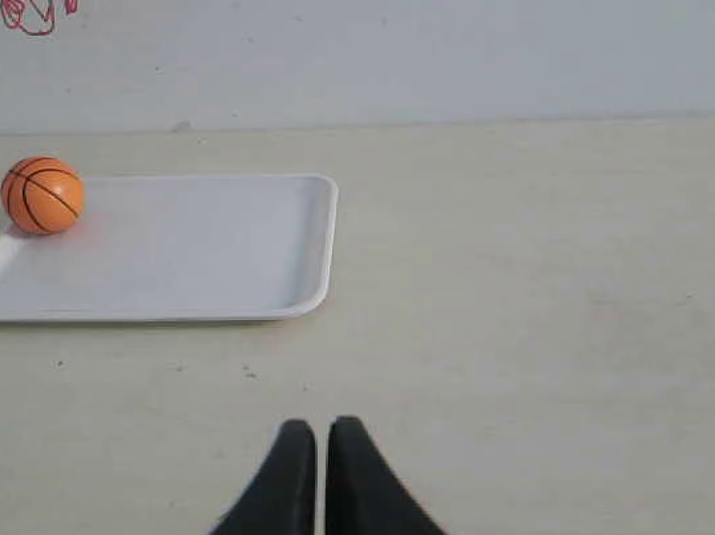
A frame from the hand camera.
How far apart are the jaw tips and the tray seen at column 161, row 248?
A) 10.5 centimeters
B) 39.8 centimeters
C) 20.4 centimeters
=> B
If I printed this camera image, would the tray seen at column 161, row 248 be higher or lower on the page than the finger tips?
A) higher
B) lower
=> A
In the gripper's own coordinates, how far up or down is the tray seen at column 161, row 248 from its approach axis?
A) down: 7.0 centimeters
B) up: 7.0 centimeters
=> A
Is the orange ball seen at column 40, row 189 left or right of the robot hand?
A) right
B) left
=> B
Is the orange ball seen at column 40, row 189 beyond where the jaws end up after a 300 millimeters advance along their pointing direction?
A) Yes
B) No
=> A
